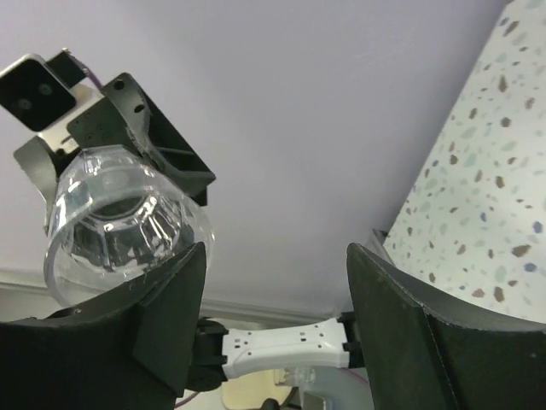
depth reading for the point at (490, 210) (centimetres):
49.2
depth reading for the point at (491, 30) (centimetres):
57.9
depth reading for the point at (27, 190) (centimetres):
66.4
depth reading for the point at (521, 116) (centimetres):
47.2
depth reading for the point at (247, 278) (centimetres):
84.0
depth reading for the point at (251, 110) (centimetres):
62.7
